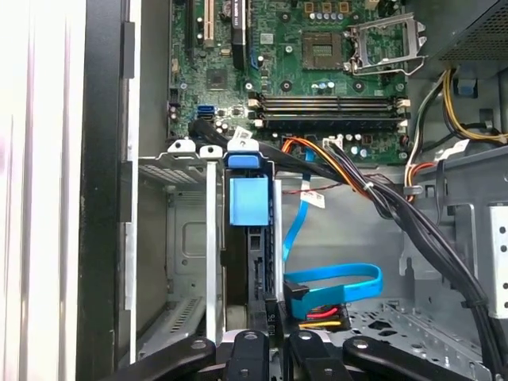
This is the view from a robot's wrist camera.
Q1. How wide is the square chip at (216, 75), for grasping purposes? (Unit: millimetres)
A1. My estimate is 20 millimetres.

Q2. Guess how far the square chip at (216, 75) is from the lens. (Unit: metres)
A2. I'd estimate 0.323 metres.

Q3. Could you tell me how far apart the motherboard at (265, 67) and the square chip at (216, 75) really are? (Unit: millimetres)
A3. ~52 millimetres

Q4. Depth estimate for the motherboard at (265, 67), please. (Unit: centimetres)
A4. I'd estimate 32.5 centimetres.

